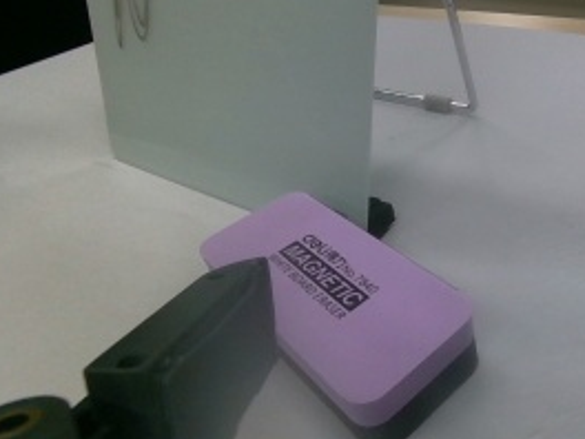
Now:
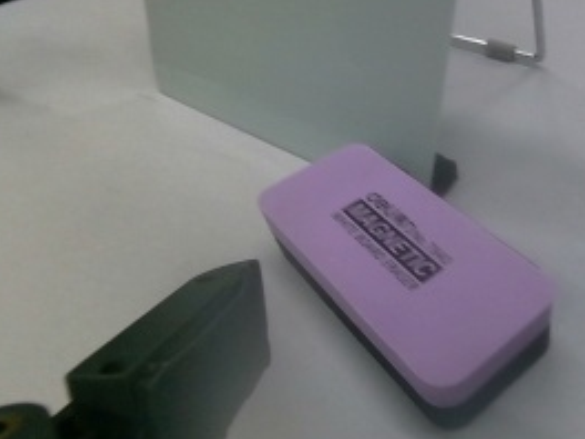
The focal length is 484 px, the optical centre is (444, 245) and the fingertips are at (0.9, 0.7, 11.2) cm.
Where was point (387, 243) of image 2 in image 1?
[319, 278]
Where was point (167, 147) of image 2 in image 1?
[118, 209]
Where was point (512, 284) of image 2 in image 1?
[433, 306]
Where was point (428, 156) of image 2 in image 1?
[363, 199]
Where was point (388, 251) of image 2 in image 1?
[320, 285]
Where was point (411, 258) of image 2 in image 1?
[340, 290]
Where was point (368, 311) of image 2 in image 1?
[298, 341]
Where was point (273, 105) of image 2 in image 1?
[219, 162]
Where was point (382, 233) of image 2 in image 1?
[314, 270]
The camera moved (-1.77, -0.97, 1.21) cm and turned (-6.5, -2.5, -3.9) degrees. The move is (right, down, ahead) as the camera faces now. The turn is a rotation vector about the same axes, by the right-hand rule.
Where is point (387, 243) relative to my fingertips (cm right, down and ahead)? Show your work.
Match in image 1: (319, 278)
Lens distortion: small
Without the rotation = (319, 278) rotated by (6.5, 2.5, 3.9) degrees = (341, 215)
Shift in x = 341 − 387 = -46 px
Pixels from centre = 341 − 444 = -103 px
Depth = (focal length × move right − pixels from centre × move ahead) ÷ shift = (484 × (-1.77) − (-103) × 1.21) ÷ (-46) = (-856.68 − (-124.63)) ÷ (-46) = -732.05 ÷ (-46) = 15.9 cm
Right of the camera = (x − centre x) × depth ÷ focal length = (387 − 444) × 15.9 ÷ 484 = -1.9 cm
Down from the camera = (y − centre y) × depth ÷ focal length = (243 − 245) × 15.9 ÷ 484 = -0.1 cm
From the fingertips = (right, down, depth) − fingertips = (-1.9, -0.1, 15.9) − (0.9, 0.7, 11.2) = (-2.8, -0.8, 4.7) cm
Between the fingers? no
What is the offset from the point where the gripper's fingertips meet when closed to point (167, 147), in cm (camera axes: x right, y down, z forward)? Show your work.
Match in image 1: (118, 209)
Lens distortion: small
Without the rotation = (118, 209) rotated by (6.5, 2.5, 3.9) degrees = (148, 134)
Shift in x = 148 − 167 = -19 px
Pixels from centre = 148 − 444 = -296 px
Depth = (focal length × move right − pixels from centre × move ahead) ÷ shift = (484 × (-1.77) − (-296) × 1.21) ÷ (-19) = (-856.68 − (-358.16)) ÷ (-19) = -498.52 ÷ (-19) = 26.2 cm
Right of the camera ≈ -15.1 cm
Down from the camera ≈ -5.4 cm
From the fingertips = (right, down, depth) − fingertips = (-15.1, -5.4, 26.2) − (0.9, 0.7, 11.2) = (-16.0, -6.1, 15.0) cm
Between the fingers? no
